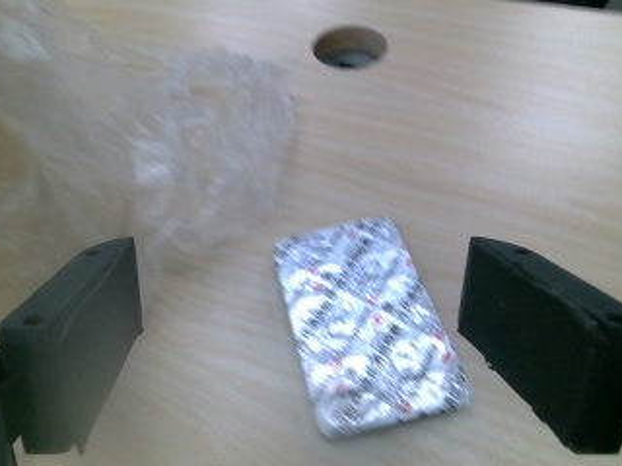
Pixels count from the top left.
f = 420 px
The true length of the foil blister pack at column 366, row 327, not its pixel size, is 86 mm.
The width across the foil blister pack at column 366, row 327 works out to 57 mm.
Comparing how far the foil blister pack at column 366, row 327 and the table at column 533, row 154 are from the camera, the farther is the table.
